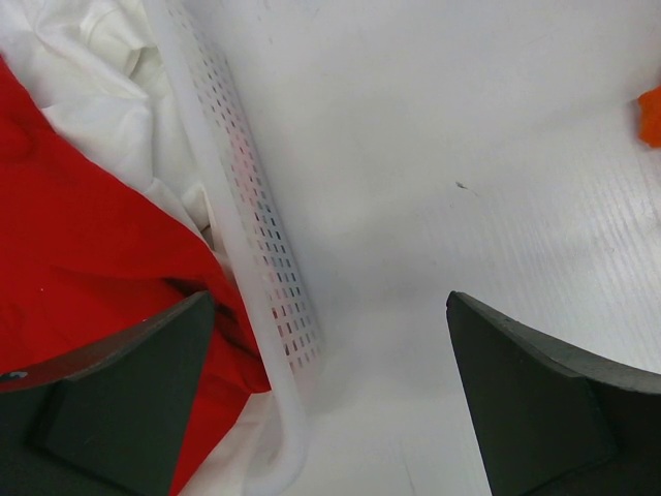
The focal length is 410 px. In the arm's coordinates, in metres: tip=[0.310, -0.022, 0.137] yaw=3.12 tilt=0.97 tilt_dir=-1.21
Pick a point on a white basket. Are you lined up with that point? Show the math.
White basket: at (242, 180)
Going straight down, the gripper lands at: (423, 278)
Offset right in the picture ≈ -0.102 m
Offset up in the picture ≈ 0.062 m
Picture right, in the arm's axes = (cos(yaw), sin(yaw)) = (cos(3.12), sin(3.12)) = (-1.000, 0.022)
Picture up, in the arm's axes = (-sin(yaw), cos(yaw)) = (-0.022, -1.000)
Move = offset right × picture right + offset up × picture up = -0.102 × (-1.000, 0.022) + 0.062 × (-0.022, -1.000) = (0.101, -0.064) m
Goal = tip + move = (0.310, -0.022) + (0.101, -0.064) = (0.411, -0.086) m
Length of the move = √(0.101² + (-0.064)²) = 0.120 m
Lined up (within 0.02 m)? 0.120 ≥ 0.02, so no
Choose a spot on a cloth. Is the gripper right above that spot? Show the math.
Cloth: at (95, 258)
Going straight down, the gripper lands at: (423, 278)
Offset right in the picture ≈ -0.101 m
Offset up in the picture ≈ 0.015 m
Picture right, in the arm's axes = (cos(yaw), sin(yaw)) = (cos(3.12), sin(3.12)) = (-1.000, 0.022)
Picture up, in the arm's axes = (-sin(yaw), cos(yaw)) = (-0.022, -1.000)
Move = offset right × picture right + offset up × picture up = -0.101 × (-1.000, 0.022) + 0.015 × (-0.022, -1.000) = (0.101, -0.017) m
Goal = tip + move = (0.310, -0.022) + (0.101, -0.017) = (0.411, -0.039) m
Length of the move = √(0.101² + (-0.017)²) = 0.102 m
Lined up (within 0.02 m)? 0.102 ≥ 0.02, so no
